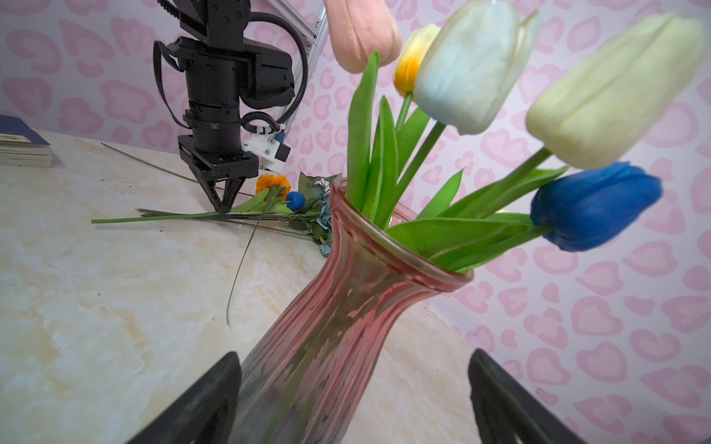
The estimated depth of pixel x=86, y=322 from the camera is 22 cm.
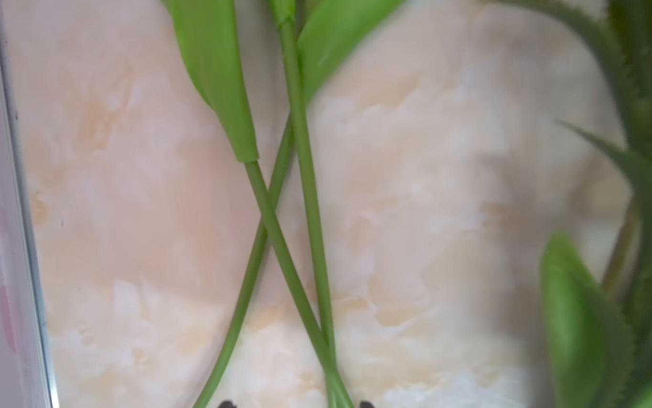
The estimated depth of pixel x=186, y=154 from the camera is 12 cm.
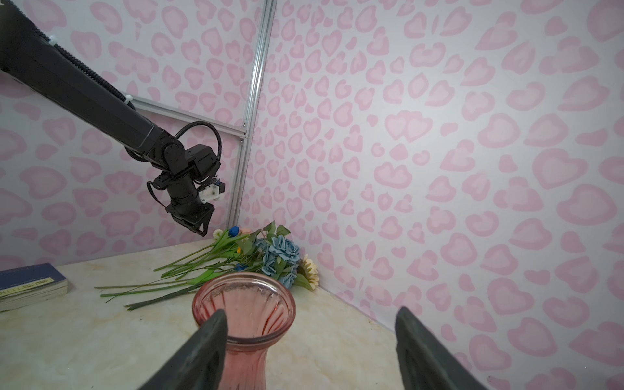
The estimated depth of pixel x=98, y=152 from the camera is 58 cm.
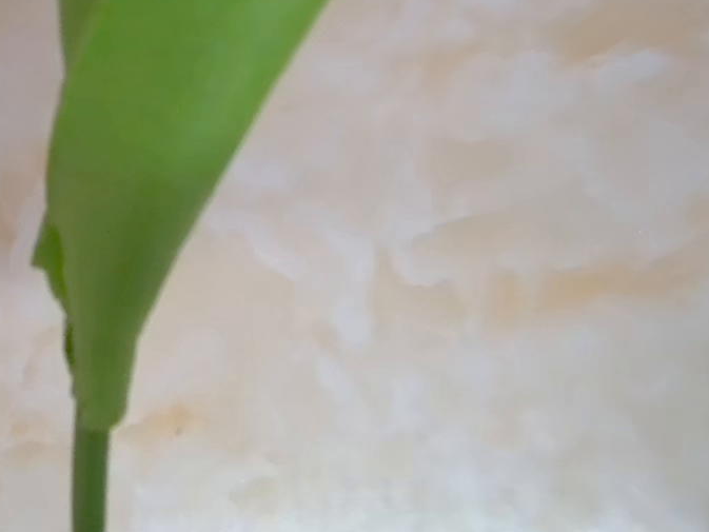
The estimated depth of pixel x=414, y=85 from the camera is 17 cm.
